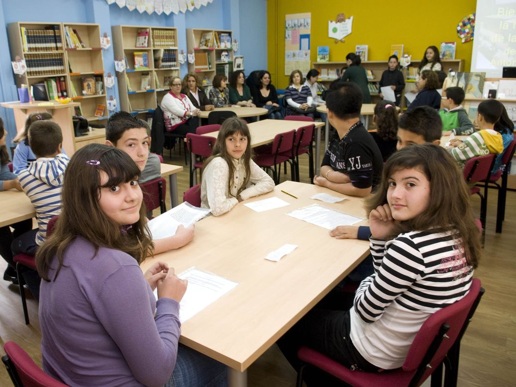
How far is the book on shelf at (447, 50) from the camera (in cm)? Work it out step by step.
Edge pixels: (448, 41), (448, 59)
Real size ≈ 29.9 cm
Size in pixels = 59 − 41 = 18 px
Focal length ≈ 450 px
Depth = focal length × real size ÷ size in pixels = 450 × 29.9 ÷ 18 = 747.5 cm
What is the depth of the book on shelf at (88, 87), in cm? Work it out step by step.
Edge pixels: (89, 77), (89, 95)
Real size ≈ 26.3 cm
Size in pixels = 95 − 77 = 18 px
Depth = focal length × real size ÷ size in pixels = 450 × 26.3 ÷ 18 = 657.5 cm
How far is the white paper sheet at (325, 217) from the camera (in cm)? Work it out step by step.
Edge pixels: (287, 214), (362, 220)
Real size ≈ 36.8 cm
Size in pixels = √((362 − 287)² + (220 − 214)²) = 75 px
Depth = focal length × real size ÷ size in pixels = 450 × 36.8 ÷ 75 = 220.8 cm
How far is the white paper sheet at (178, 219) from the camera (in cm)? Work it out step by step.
Edge pixels: (152, 239), (208, 209)
Real size ≈ 30.6 cm
Size in pixels = √((208 − 152)² + (239 − 209)²) = 64 px
Depth = focal length × real size ÷ size in pixels = 450 × 30.6 ÷ 64 = 215.2 cm
